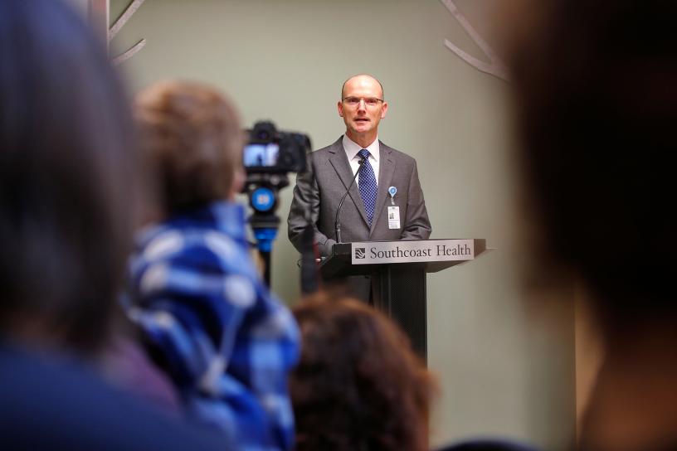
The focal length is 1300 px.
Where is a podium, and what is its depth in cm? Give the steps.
Location: (401, 274)
Endpoints: (320, 271), (484, 251)
Size in pixels = sqrt((484 - 320)^2 + (271 - 251)^2) = 165 px
Real size: about 54.8 cm
Distance = focal length * real size / size in pixels = 1300 * 54.8 / 165 = 431.8 cm
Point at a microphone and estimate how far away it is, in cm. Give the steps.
Location: (343, 200)
Endpoints: (337, 242), (360, 157)
Size in pixels = sqrt((360 - 337)^2 + (242 - 157)^2) = 88 px
Real size: about 33.6 cm
Distance = focal length * real size / size in pixels = 1300 * 33.6 / 88 = 496.4 cm
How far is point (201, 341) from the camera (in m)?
2.550
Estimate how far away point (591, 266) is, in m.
1.957
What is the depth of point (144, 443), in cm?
185.5
